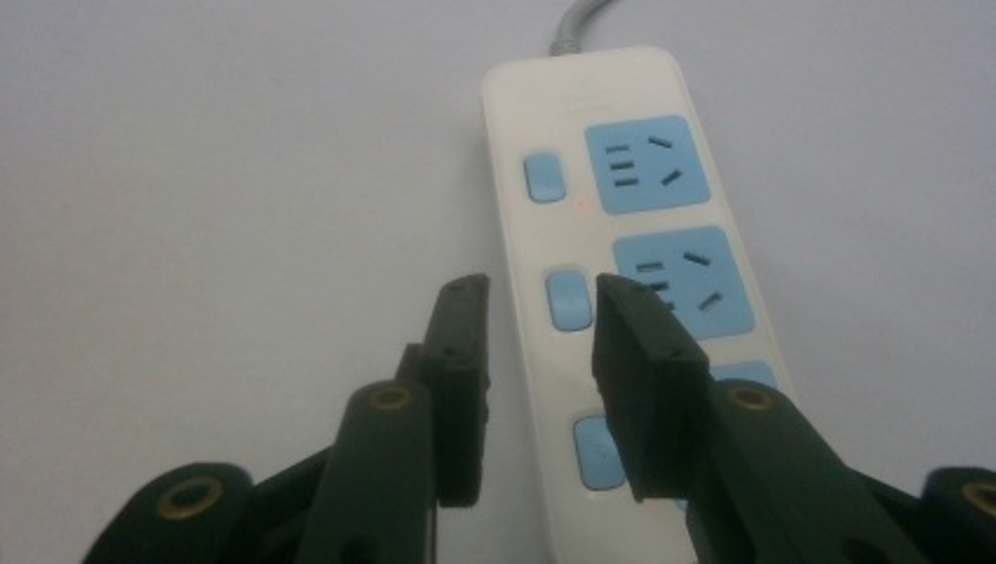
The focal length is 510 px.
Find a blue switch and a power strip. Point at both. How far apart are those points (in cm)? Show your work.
Blue switch: at (564, 283), depth ≈ 14.9 cm
Power strip: at (614, 205), depth ≈ 15.8 cm
Offset across the image ≈ 2.9 cm
Depth offset = 15.8 - 14.9 = 0.9 cm
Distance = √(offset across the image² + depth offset²) = √(2.9² + 0.9²) = 3.0 cm
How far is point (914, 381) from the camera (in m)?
0.17
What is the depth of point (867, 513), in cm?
5.1
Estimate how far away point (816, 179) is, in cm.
19.4
